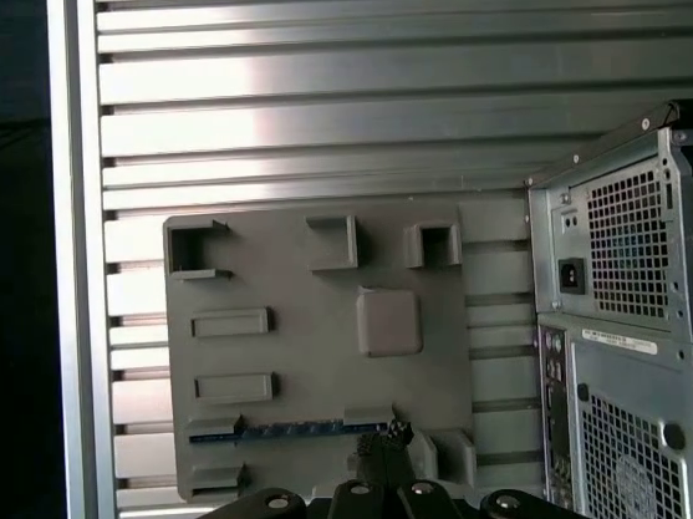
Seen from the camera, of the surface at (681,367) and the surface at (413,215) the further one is the surface at (413,215).
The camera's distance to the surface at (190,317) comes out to 34.6 cm.
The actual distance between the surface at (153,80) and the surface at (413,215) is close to 21.9 cm.
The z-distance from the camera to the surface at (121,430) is 36.3 cm.
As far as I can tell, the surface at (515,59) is 37.2 cm from the camera.
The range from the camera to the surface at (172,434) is 35.9 cm.
